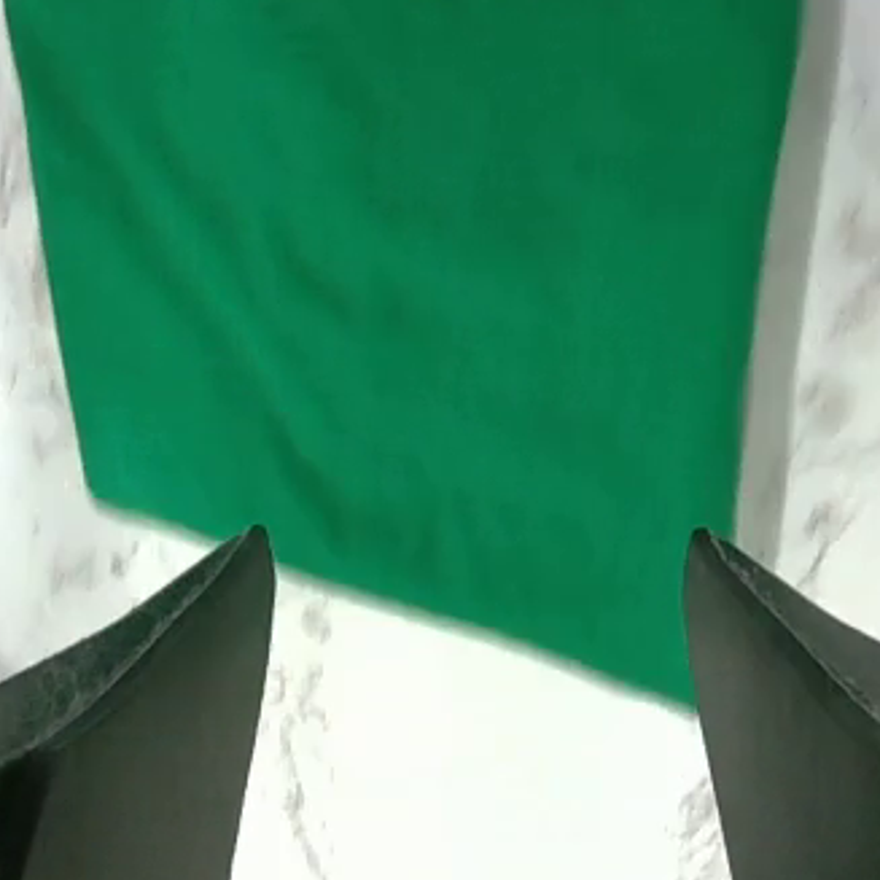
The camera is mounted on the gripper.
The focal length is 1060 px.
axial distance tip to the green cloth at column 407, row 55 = 15 cm
